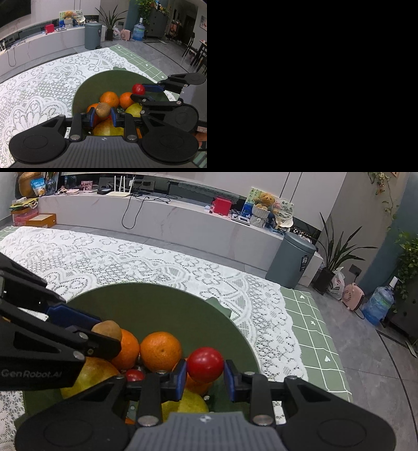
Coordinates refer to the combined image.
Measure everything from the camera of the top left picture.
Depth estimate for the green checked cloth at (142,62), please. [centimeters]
Around 43.1cm.

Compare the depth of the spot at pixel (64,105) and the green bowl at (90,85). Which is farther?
The spot at pixel (64,105).

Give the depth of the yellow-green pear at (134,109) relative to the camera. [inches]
Around 7.3in.

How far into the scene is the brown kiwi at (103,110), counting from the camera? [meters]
Around 0.145m.

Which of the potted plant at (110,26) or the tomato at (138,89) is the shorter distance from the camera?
The tomato.

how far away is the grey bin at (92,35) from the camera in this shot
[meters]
Around 1.218m.

